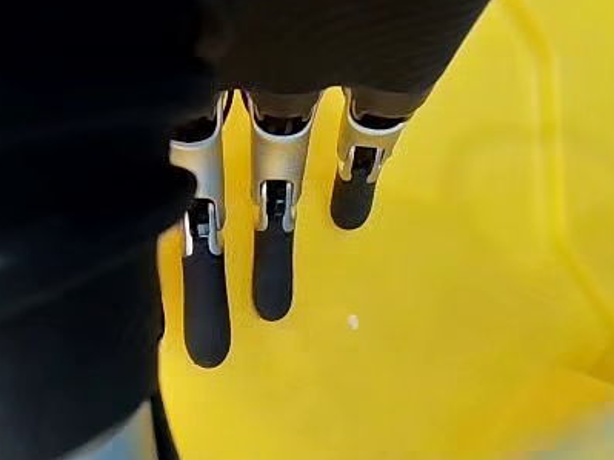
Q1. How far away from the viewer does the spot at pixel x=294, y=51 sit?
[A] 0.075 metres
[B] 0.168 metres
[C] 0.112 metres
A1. A

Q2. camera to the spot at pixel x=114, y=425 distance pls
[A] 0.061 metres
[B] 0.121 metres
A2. A

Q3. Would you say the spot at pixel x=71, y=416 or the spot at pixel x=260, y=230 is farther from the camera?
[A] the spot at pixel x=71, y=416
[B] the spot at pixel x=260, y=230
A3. B

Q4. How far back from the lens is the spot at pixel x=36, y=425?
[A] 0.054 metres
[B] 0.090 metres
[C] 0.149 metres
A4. A

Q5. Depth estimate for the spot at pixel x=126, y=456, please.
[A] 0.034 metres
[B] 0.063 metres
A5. B

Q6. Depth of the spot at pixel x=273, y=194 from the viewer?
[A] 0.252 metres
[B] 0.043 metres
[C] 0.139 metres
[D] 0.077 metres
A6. C

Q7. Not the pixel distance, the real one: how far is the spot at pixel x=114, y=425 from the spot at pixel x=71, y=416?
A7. 0.007 metres

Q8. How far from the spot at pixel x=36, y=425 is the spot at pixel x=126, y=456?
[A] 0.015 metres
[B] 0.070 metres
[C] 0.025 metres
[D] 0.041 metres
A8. A

